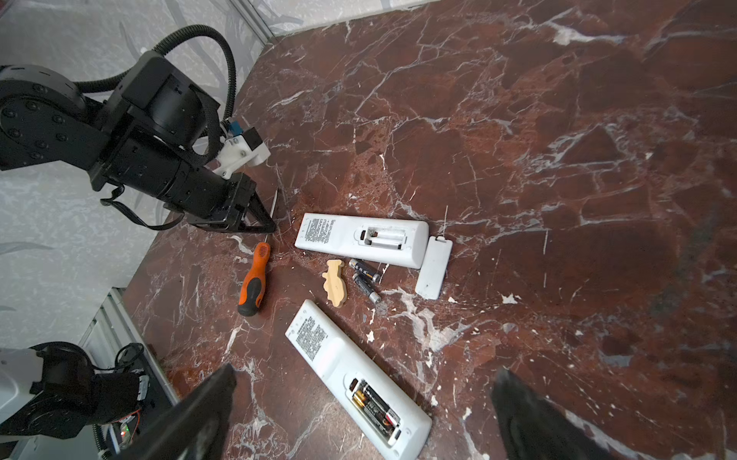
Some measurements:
Prompt: When the orange-handled screwdriver @ (253, 279) and the batteries @ (372, 404) are slid together sideways, which edge of the orange-handled screwdriver @ (253, 279) makes contact, left or right?
Response: right

Prompt: After swapping the batteries @ (372, 404) with the orange-handled screwdriver @ (253, 279), is the batteries @ (372, 404) on the left or right side of the orange-handled screwdriver @ (253, 279), as seen by the camera?
Response: left

Prompt: If the two were slid sideways, each keeping its distance from the camera, until they overlapped in the picture, which of the batteries @ (372, 404) or the orange-handled screwdriver @ (253, 279) would be partly hidden?
Response: the orange-handled screwdriver

Prompt: If you read the image row by row starting at the bottom edge, which of the batteries @ (372, 404) or the orange-handled screwdriver @ (253, 279) comes up first?
Response: the batteries

Prompt: At a constant speed, which of the batteries @ (372, 404) or the orange-handled screwdriver @ (253, 279) would the camera reach later if heading straight for it?
Response: the orange-handled screwdriver

